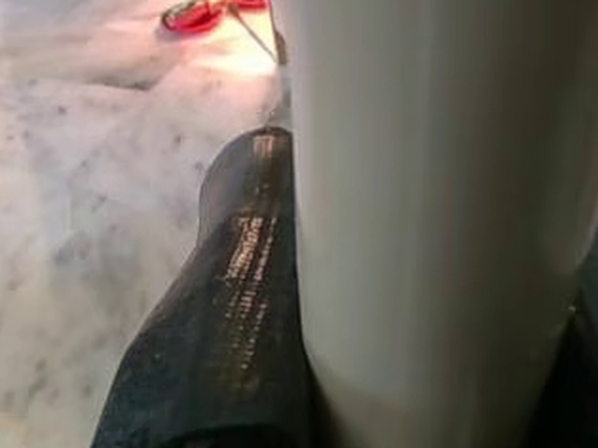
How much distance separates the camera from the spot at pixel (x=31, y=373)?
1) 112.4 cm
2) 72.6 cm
1
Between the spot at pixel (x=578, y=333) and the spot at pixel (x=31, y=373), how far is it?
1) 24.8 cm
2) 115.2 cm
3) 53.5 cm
2
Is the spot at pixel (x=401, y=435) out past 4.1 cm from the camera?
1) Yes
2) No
1
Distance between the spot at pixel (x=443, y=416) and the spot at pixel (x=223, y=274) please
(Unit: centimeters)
2.1 cm
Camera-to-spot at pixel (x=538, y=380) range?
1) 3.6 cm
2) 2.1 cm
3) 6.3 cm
3
